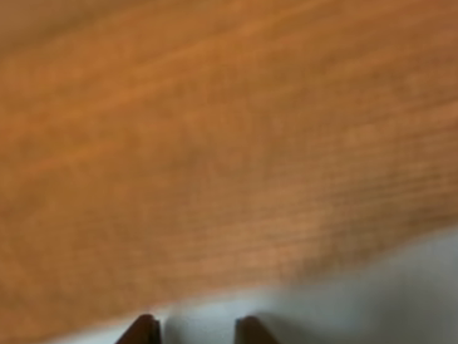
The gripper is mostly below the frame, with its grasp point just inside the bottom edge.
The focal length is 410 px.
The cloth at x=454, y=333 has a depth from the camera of 0.097 meters.
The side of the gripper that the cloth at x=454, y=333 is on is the right.
